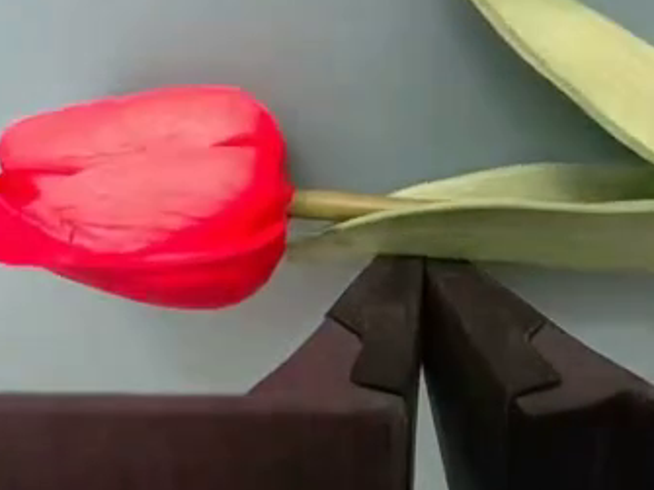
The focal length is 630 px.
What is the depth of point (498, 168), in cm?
9.6
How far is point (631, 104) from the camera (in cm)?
8.3
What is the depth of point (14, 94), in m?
0.11
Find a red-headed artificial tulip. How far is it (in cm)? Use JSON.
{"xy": [137, 202], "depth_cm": 9.0}
